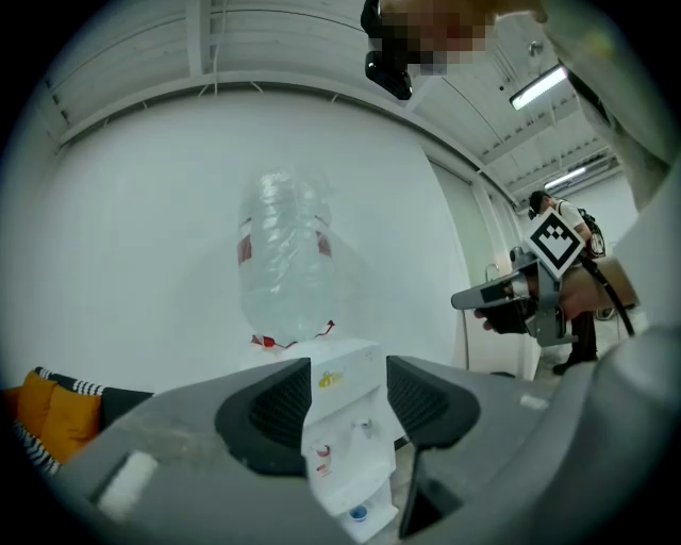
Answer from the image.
Determine whether the spot at (235, 317) or the spot at (330, 366) is closer to the camera.
[1] the spot at (235, 317)
[2] the spot at (330, 366)
2

Check: the spot at (433, 315) nearer than 2 m to camera?
[1] Yes
[2] No
1

The spot at (374, 359) and the spot at (475, 319): which one is nearer to the camera?
[1] the spot at (374, 359)
[2] the spot at (475, 319)
1

Need the farther of the spot at (448, 230) and the spot at (342, 213) from the camera.
[1] the spot at (448, 230)
[2] the spot at (342, 213)
1

Next, the distance between the spot at (374, 359) and the spot at (235, 317).
[1] 0.516 m
[2] 0.220 m
[3] 0.790 m
[4] 0.337 m
1

